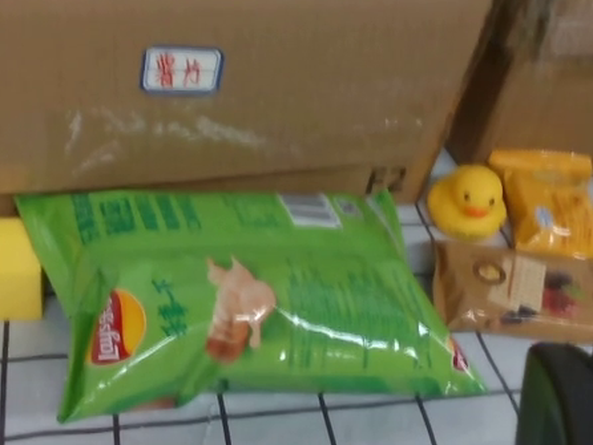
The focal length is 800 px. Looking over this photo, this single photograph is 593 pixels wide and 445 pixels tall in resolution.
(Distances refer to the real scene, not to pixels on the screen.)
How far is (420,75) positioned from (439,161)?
0.401 ft

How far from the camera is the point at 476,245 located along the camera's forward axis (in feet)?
1.55

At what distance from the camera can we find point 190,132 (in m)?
0.40

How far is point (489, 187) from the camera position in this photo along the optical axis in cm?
47.7

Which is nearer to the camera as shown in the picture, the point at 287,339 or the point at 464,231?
the point at 287,339

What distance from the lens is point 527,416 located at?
0.371 ft

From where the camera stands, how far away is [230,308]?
0.35 meters

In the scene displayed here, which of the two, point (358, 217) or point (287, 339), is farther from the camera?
point (358, 217)

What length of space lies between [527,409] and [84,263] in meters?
0.28

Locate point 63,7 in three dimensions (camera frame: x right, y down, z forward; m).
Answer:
(-0.097, -0.090, 0.331)

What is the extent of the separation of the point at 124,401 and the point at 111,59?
150 millimetres

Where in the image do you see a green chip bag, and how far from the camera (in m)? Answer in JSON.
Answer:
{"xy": [250, 307], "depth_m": 0.350}

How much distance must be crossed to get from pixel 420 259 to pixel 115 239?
192 mm

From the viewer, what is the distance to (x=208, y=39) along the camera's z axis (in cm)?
36.5

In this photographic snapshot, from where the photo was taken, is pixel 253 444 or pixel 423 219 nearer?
pixel 253 444

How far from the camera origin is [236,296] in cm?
34.9

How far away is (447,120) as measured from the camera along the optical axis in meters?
0.47

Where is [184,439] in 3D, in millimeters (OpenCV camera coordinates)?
(-51, 98, 364)
